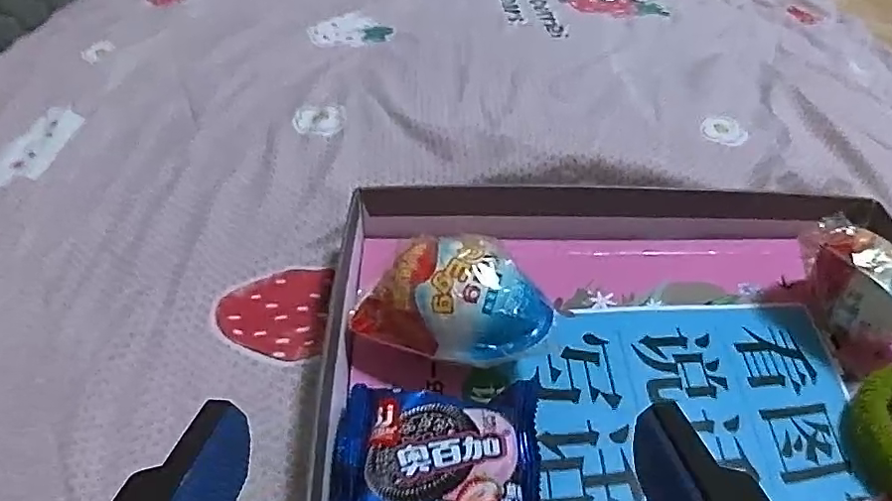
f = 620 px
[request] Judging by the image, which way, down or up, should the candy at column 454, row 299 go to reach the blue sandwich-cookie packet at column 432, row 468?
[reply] Down
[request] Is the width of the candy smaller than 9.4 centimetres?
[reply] Yes
